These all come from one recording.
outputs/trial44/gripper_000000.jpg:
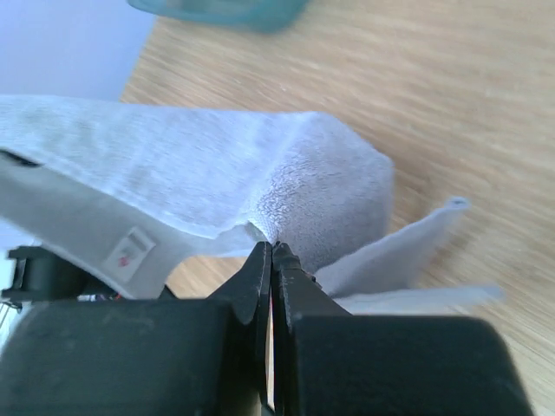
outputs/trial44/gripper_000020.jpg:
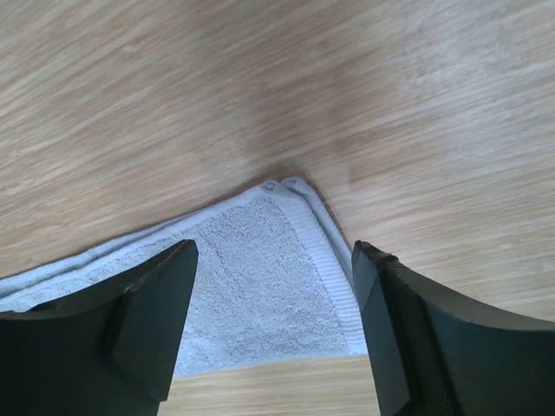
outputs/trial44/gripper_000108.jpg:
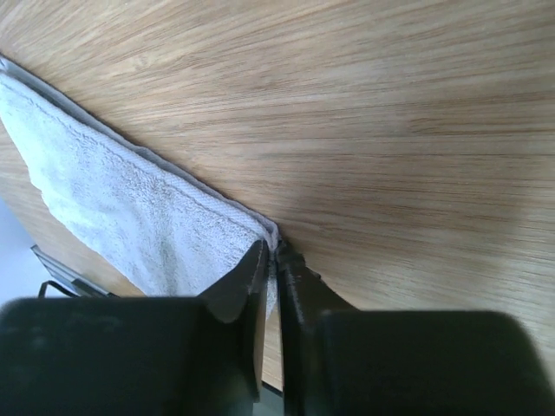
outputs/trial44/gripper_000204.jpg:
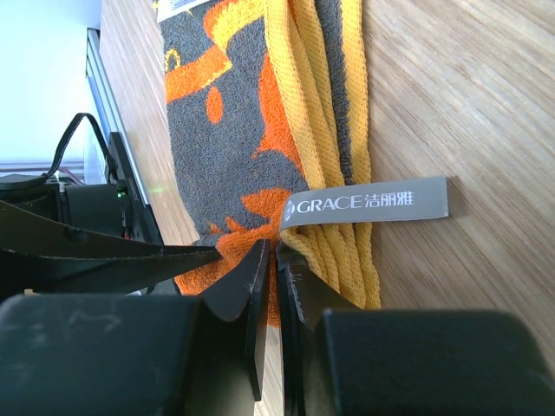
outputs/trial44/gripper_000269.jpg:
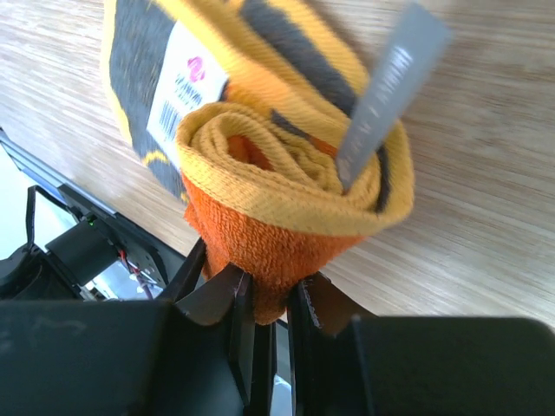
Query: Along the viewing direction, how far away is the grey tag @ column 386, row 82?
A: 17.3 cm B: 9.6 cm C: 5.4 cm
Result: B
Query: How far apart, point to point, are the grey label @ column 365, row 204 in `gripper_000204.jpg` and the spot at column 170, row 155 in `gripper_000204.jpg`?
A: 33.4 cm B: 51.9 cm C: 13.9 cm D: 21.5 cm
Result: D
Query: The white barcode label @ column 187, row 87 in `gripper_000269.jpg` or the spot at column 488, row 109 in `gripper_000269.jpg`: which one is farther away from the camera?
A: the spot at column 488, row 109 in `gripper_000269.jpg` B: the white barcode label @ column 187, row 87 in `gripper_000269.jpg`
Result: B
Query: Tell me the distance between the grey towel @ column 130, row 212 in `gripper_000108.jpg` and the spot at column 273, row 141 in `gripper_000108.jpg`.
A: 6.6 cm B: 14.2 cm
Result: B
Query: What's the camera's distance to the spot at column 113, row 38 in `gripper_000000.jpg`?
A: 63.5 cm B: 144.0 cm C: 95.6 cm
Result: A
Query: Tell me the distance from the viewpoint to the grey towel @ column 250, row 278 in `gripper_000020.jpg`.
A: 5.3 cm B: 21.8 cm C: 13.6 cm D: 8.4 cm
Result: B
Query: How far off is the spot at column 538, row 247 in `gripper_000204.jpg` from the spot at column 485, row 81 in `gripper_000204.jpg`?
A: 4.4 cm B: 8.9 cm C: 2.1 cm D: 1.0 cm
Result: A
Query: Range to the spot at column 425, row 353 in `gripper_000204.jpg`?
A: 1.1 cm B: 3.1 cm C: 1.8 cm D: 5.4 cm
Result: B
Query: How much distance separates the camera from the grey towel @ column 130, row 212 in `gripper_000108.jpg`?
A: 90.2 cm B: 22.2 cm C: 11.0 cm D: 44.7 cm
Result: B
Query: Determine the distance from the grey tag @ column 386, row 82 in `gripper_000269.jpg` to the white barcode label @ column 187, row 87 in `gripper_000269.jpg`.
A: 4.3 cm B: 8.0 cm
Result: B
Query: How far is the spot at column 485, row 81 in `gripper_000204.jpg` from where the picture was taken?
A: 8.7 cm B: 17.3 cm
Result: A
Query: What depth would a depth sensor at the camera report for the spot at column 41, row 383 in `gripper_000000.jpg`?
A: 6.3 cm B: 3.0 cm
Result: B
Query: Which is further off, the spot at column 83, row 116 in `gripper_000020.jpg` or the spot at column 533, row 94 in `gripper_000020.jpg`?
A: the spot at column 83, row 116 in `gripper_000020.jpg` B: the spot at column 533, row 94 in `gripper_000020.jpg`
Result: A
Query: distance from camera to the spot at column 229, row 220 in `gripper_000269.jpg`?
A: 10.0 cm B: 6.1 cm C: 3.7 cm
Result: A
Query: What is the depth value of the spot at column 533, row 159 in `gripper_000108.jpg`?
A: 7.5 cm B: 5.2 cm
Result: A
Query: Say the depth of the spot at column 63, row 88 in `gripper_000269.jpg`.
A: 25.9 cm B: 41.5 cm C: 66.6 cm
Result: A
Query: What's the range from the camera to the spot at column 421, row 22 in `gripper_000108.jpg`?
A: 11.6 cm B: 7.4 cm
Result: B
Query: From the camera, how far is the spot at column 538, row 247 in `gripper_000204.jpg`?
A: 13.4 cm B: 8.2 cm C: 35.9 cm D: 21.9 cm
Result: B
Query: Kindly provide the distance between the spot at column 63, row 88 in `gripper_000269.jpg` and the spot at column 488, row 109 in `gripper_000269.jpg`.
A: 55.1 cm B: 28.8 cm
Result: B
